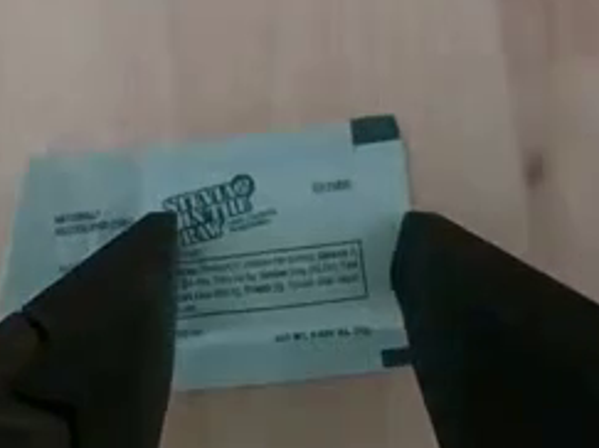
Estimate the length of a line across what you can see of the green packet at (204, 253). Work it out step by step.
Actual size ~ 3.1 cm
Endpoints: (192, 144), (219, 384)
Size in the image = sqrt((219 - 192)**2 + (384 - 144)**2) = 242 px
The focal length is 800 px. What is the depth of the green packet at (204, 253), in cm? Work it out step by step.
Depth = focal length * actual size / size in the image = 800 * 3.1 / 242 = 10.2 cm
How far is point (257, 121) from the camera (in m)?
0.11
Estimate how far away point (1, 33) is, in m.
0.11
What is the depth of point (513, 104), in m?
0.10
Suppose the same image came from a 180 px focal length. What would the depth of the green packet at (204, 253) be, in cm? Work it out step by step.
Depth = focal length * actual size / size in the image = 180 * 3.1 / 242 = 2.3 cm
